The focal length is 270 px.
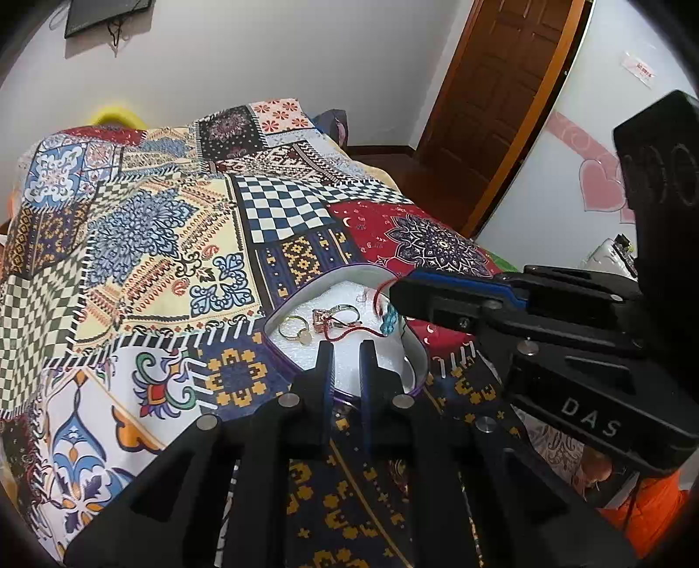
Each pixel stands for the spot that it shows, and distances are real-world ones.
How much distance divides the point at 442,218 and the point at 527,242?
2.123ft

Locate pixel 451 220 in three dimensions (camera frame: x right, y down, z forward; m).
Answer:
(0.626, -0.376, 1.546)

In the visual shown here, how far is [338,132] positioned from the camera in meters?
1.214

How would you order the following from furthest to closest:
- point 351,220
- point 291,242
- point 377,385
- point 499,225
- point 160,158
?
1. point 499,225
2. point 160,158
3. point 351,220
4. point 291,242
5. point 377,385

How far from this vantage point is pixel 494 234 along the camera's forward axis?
1.087m

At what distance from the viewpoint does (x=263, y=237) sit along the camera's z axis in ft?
0.762

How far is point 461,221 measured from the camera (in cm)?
156.2

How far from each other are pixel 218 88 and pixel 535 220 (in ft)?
4.918

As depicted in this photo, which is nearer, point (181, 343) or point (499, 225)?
point (181, 343)

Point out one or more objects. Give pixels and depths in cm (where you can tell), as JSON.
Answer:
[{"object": "wooden door", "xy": [493, 100], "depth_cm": 123.9}, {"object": "heart-shaped purple tin", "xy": [279, 349], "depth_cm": 14.0}, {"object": "pink-stone ring", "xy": [332, 315]}, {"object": "gold ring", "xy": [295, 330]}, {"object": "bracelet", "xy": [386, 316]}]

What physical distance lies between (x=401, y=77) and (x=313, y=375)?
1929 millimetres

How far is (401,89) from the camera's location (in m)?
1.467

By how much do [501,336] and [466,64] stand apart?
2.057 meters

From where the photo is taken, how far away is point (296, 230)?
245 mm

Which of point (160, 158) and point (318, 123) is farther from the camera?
point (318, 123)

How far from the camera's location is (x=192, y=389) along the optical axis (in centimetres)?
13.8

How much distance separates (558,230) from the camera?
0.807 metres

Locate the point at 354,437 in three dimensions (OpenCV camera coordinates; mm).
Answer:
(2, 93, 142)
